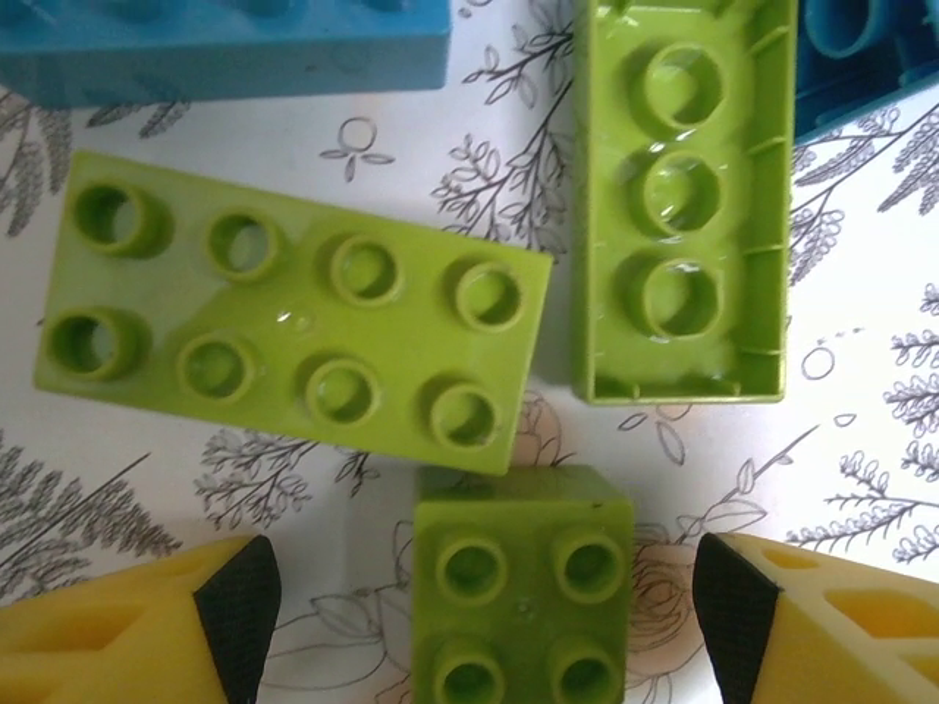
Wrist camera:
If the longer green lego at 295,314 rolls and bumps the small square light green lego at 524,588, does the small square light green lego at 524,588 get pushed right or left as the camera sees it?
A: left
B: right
B
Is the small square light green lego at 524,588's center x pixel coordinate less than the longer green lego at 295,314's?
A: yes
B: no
B
